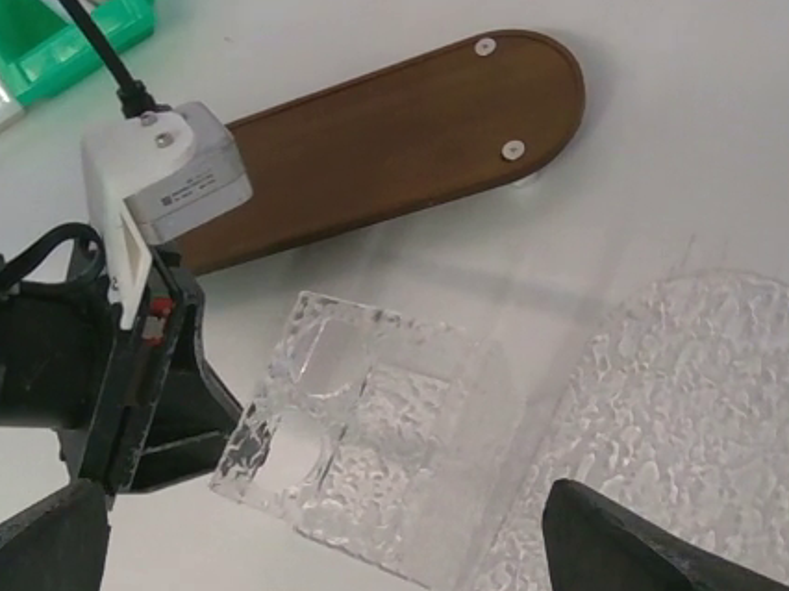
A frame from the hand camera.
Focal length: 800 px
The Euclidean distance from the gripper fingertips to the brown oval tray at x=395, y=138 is thirty-four centimetres.
